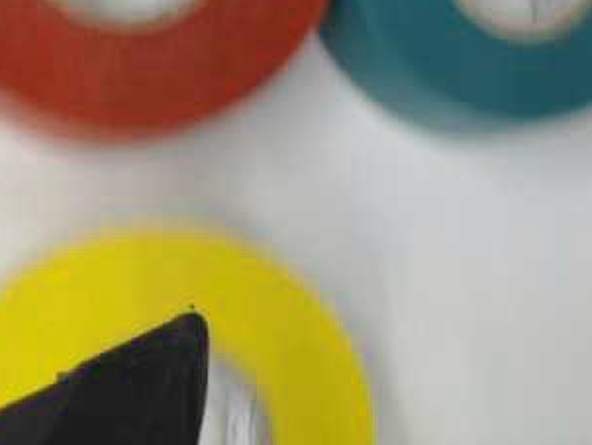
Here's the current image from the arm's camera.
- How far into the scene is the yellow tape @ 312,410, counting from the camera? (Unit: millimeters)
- 216 mm.
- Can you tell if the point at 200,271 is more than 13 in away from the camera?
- No.
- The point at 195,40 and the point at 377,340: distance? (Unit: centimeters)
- 6.8 cm.
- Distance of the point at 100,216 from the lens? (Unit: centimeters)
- 22.4 cm.
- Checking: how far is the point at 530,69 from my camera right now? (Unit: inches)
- 9.3 in.
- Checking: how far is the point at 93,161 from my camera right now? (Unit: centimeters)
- 22.4 cm.
